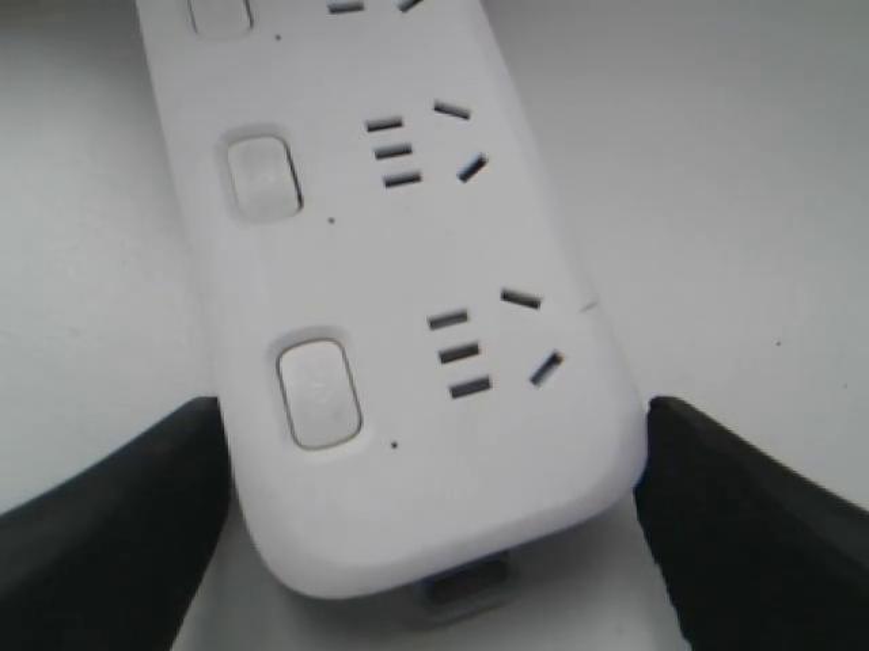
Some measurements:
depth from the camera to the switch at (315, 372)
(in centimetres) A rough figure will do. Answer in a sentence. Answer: The switch at (315, 372) appears at a camera distance of 10cm.
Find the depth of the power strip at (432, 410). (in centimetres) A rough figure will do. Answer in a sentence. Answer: The depth of the power strip at (432, 410) is 10cm.
